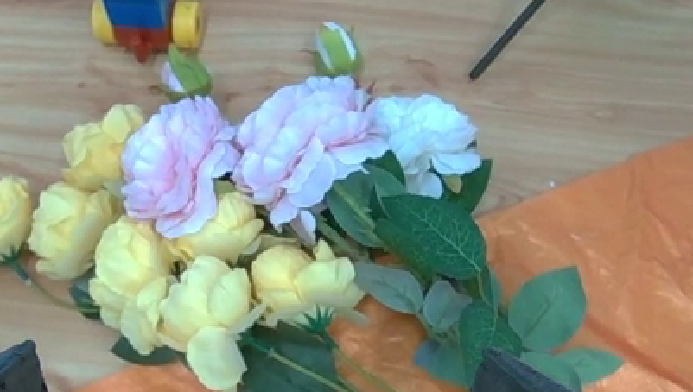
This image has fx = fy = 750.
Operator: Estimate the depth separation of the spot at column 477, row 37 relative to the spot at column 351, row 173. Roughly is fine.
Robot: The camera's distance to the spot at column 477, row 37 is greater than its distance to the spot at column 351, row 173 by 13 centimetres.
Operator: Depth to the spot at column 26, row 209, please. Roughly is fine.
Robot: From the viewpoint of this photo, the spot at column 26, row 209 is 37 centimetres away.
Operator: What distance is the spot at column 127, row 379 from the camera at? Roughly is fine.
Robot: From the lens, the spot at column 127, row 379 is about 36 centimetres away.
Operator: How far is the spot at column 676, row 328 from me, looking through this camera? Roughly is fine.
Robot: The range from the camera to the spot at column 676, row 328 is 39 centimetres.
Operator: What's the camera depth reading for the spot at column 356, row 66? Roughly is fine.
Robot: The camera sees the spot at column 356, row 66 at a depth of 44 centimetres.
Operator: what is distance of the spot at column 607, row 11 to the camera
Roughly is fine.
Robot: From the lens, the spot at column 607, row 11 is about 48 centimetres away.
